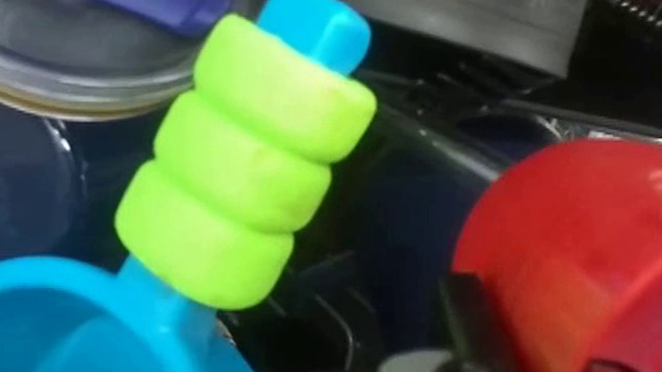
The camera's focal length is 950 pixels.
Point column 248, row 80 sits 185 millimeters from the camera.
Point column 200, row 69 sits 193 millimeters from the camera.
Point column 94, row 209 sits 230 millimeters from the camera.
